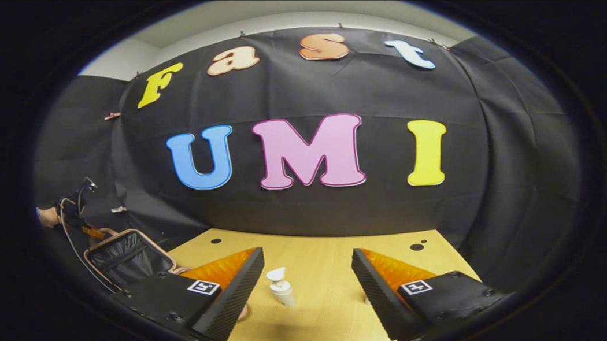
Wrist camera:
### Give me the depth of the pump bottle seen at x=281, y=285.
Roughly 28.8 cm from the viewpoint.

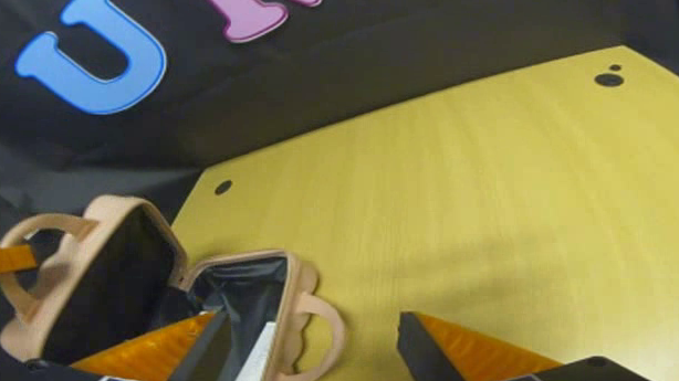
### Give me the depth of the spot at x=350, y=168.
Roughly 59.1 cm from the viewpoint.

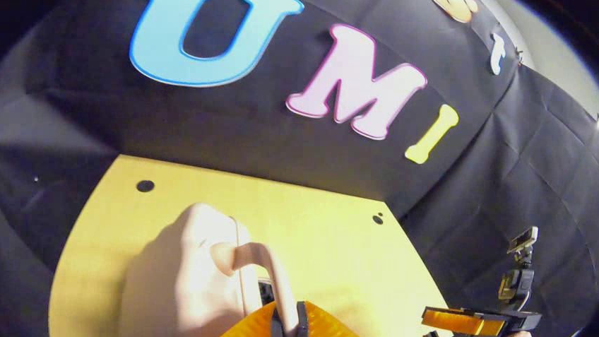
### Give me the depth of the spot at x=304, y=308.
Roughly 10.6 cm from the viewpoint.

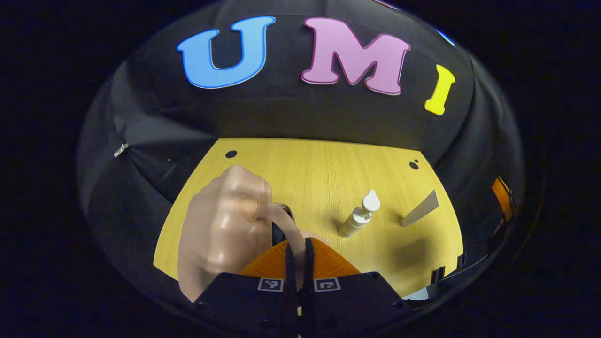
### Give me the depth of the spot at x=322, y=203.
Roughly 44.9 cm from the viewpoint.

